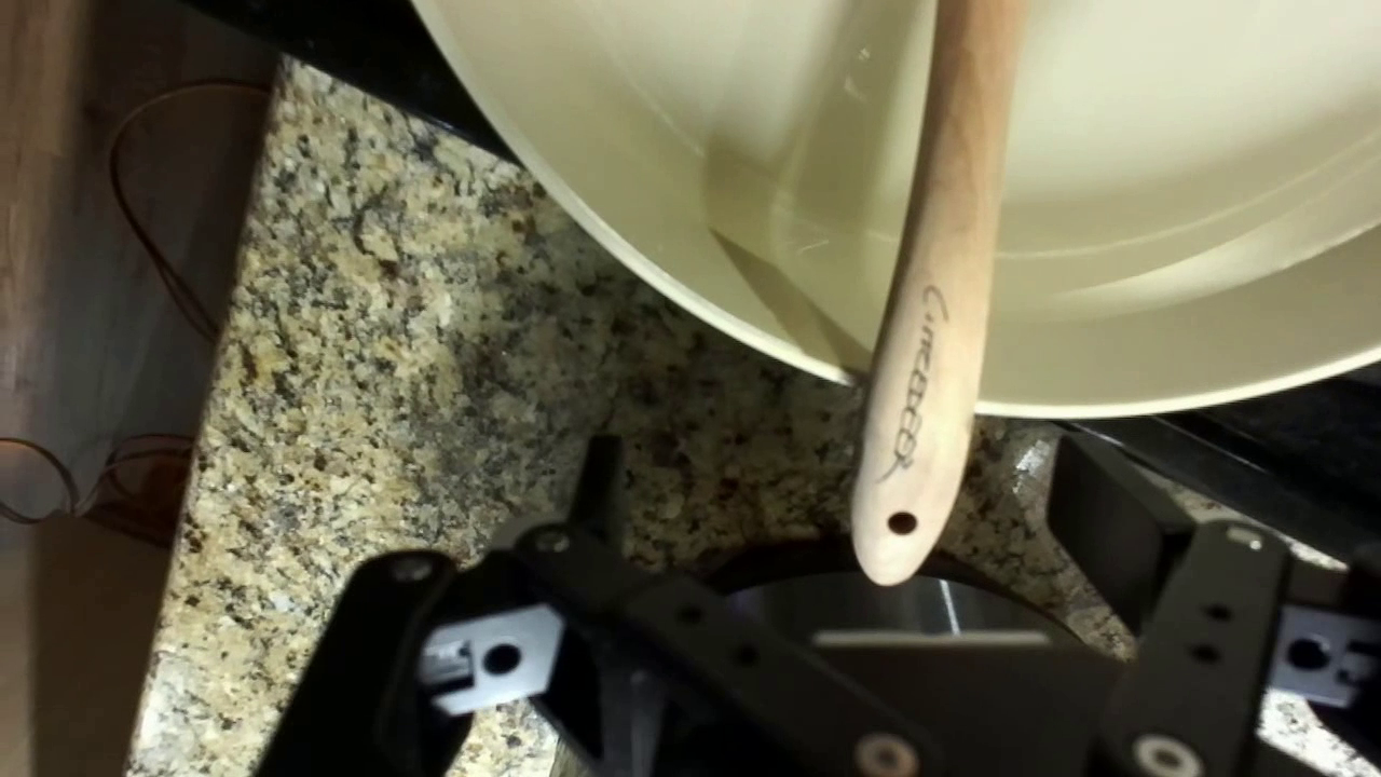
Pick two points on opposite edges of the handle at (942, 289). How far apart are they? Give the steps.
True size ≈ 1.8 cm
Opposite edges: (892, 282), (988, 297)
Apparent size = √((988 − 892)² + (297 − 282)²) = 97 px
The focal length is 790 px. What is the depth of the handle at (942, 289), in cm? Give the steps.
Depth = focal length × true size ÷ apparent size = 790 × 1.8 ÷ 97 = 14.7 cm
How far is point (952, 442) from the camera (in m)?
0.16
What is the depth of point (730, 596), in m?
0.31
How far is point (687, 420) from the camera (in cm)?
32.4
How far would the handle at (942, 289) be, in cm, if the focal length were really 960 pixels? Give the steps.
Depth = focal length × true size ÷ apparent size = 960 × 1.8 ÷ 97 = 17.8 cm
